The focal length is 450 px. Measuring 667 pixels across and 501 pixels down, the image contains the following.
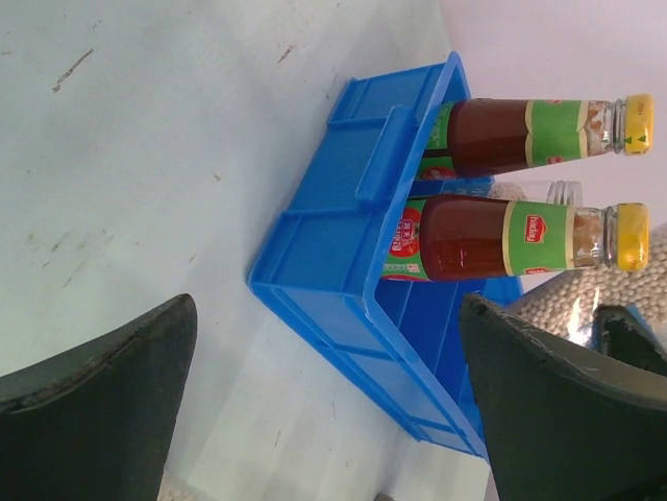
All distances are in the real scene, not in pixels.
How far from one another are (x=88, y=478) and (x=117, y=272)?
130 mm

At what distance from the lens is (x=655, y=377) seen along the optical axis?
0.263 feet

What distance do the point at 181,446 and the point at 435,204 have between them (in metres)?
0.19

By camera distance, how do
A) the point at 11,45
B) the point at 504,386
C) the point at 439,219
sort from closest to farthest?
the point at 504,386
the point at 11,45
the point at 439,219

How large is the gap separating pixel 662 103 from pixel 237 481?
22.55 inches

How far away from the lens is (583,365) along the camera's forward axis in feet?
0.28

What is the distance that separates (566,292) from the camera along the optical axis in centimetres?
26.9

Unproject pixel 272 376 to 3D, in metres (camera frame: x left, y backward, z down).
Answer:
(0.039, -0.287, 0.081)

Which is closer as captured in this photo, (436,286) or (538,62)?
(436,286)

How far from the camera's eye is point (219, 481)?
0.832 ft

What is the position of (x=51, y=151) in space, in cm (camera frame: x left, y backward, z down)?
(11.0, -17.2, -3.8)

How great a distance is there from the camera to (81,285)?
18.4cm

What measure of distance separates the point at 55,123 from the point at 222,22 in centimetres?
11.1

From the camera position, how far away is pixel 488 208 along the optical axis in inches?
9.54

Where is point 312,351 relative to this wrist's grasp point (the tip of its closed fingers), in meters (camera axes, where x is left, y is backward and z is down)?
(0.013, -0.174, 0.054)

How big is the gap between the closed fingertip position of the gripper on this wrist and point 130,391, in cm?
6.7

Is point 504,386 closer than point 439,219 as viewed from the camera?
Yes

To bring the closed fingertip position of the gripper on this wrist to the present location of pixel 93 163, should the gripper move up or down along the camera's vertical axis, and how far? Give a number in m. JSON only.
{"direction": "up", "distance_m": 0.055}

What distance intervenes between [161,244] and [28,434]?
0.16 meters

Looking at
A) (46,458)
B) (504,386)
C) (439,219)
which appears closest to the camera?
(46,458)

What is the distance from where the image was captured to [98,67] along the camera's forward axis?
0.19m

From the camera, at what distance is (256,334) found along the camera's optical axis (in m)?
0.27

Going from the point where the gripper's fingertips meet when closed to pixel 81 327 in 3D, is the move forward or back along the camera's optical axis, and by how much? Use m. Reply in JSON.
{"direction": "forward", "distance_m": 0.036}

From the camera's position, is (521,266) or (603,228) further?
(521,266)

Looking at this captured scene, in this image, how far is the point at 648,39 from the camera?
453 millimetres

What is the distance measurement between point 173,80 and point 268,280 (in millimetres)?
114

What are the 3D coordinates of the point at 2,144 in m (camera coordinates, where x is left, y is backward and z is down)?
(0.118, -0.158, -0.038)
